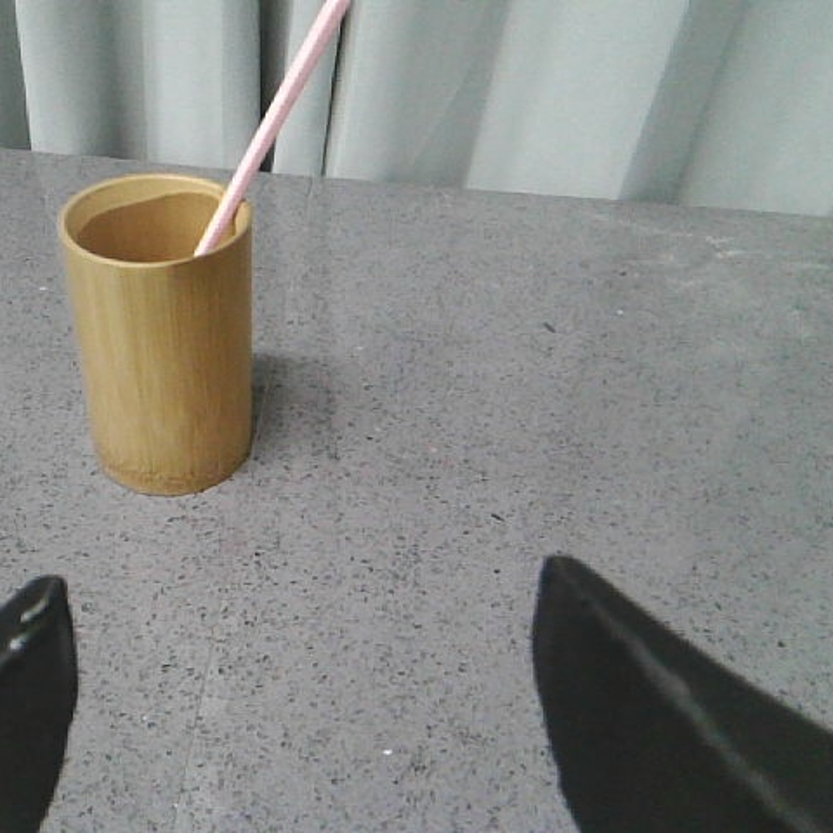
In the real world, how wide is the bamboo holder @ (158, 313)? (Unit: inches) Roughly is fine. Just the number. 3
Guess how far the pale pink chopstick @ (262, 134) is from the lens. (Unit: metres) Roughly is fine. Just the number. 0.36
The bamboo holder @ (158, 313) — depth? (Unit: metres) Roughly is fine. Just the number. 0.34
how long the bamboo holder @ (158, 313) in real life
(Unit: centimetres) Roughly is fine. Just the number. 15
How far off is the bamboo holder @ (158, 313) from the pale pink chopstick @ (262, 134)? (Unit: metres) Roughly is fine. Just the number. 0.09
